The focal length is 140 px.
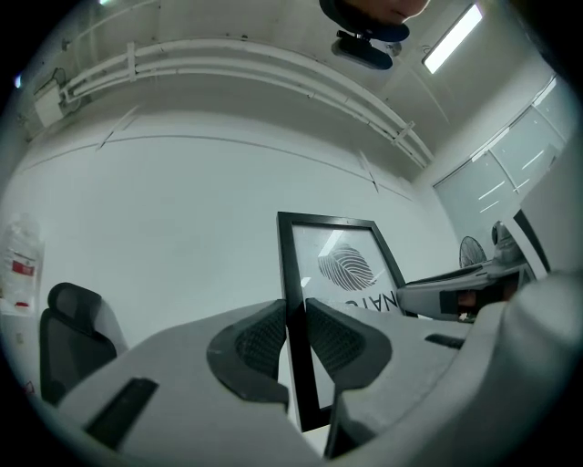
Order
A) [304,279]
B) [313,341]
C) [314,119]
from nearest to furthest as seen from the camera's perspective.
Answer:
[313,341] → [304,279] → [314,119]

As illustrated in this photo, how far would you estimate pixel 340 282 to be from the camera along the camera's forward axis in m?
0.136

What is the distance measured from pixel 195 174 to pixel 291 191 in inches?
22.25

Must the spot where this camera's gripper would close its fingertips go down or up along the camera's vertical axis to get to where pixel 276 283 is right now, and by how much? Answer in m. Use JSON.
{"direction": "down", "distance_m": 0.176}

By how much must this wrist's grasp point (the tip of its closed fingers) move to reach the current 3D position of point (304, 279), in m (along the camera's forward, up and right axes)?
(0.019, 0.007, 0.004)

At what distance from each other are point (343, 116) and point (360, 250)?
2.382 meters

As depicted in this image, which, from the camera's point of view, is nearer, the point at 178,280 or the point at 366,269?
the point at 366,269

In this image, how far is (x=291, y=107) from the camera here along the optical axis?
148.0cm

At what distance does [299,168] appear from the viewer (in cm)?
94.1

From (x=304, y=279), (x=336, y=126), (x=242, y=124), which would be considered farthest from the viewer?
(x=336, y=126)

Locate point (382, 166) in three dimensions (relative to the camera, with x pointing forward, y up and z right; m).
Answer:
(1.607, 0.894, 1.243)

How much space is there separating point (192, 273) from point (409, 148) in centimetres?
260.9

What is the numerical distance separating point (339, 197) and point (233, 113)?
126.4 centimetres

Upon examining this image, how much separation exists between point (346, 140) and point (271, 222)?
162.1 centimetres

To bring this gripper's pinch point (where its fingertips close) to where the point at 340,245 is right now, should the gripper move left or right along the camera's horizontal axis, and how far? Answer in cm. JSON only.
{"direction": "right", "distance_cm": 4.8}

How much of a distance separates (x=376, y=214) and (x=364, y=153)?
1051 mm

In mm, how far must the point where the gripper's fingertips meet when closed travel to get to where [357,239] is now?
105

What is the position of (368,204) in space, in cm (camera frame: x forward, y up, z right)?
(106.5, 22.3, 64.3)

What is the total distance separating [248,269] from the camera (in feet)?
1.861

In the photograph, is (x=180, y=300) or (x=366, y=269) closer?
(x=366, y=269)

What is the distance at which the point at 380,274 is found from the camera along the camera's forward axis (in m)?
0.148

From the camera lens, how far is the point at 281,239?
139 millimetres

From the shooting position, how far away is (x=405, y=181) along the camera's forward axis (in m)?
1.790

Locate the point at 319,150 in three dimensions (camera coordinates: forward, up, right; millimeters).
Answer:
(1164, 755, 254)

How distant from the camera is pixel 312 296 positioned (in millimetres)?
123

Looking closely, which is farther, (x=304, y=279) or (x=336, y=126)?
(x=336, y=126)

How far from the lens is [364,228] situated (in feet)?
0.591
